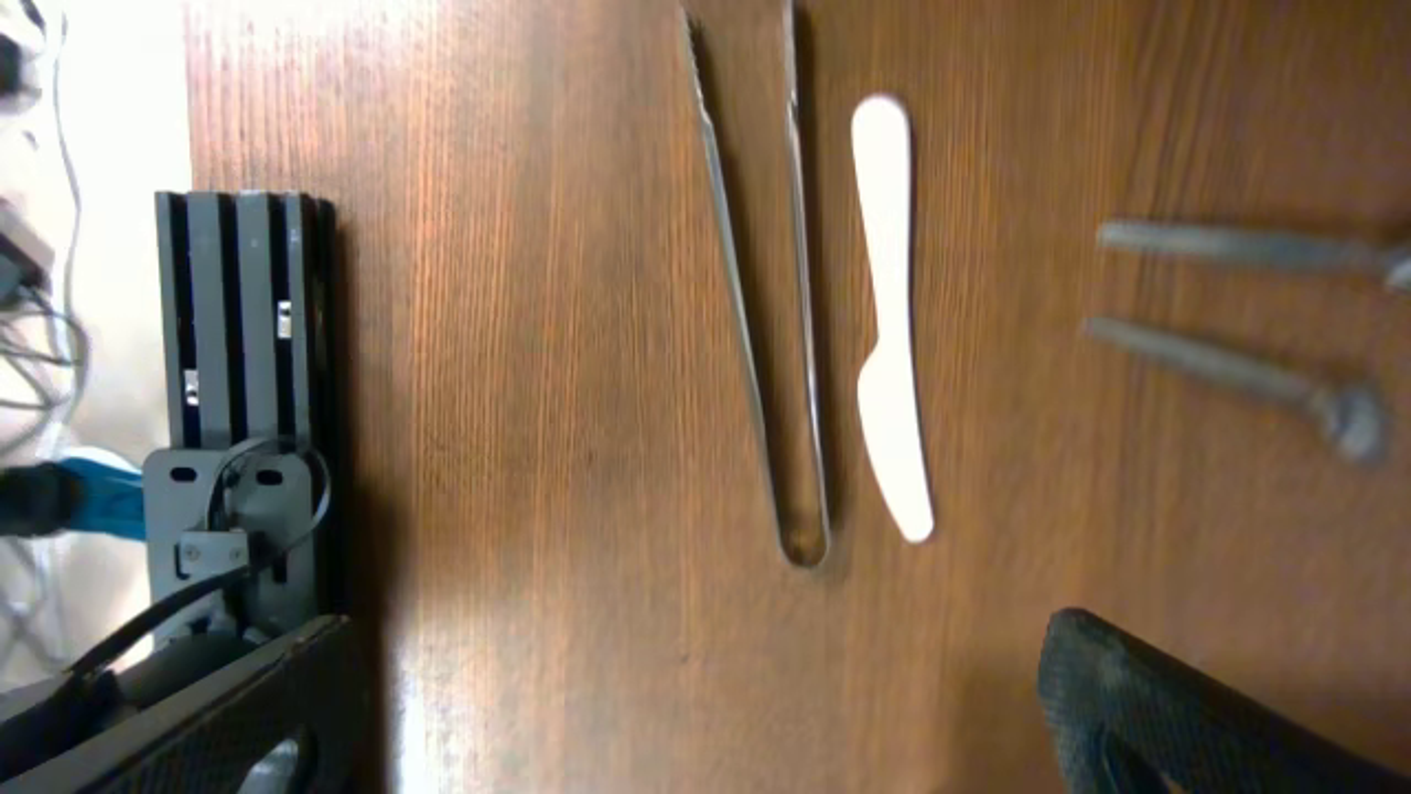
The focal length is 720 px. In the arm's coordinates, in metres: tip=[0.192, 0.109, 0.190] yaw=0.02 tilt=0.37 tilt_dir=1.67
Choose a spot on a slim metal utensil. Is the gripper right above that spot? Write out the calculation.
Slim metal utensil: at (1345, 409)
Going straight down, the gripper lands at: (720, 437)
Error right in the picture ≈ 0.250 m
Error up in the picture ≈ 0.015 m
Picture right, in the arm's axes = (cos(yaw), sin(yaw)) = (cos(0.02), sin(0.02)) = (1.000, 0.020)
Picture up, in the arm's axes = (-sin(yaw), cos(yaw)) = (-0.020, 1.000)
Move = error right × picture right + error up × picture up = 0.250 × (1.000, 0.020) + 0.015 × (-0.020, 1.000) = (0.250, 0.020) m
New position = tip + move = (0.192, 0.109) + (0.250, 0.020) = (0.442, 0.129) m
Length of the move = √(0.250² + 0.020²) = 0.251 m
Lined up (within 0.02 m)? 0.251 ≥ 0.02, so no
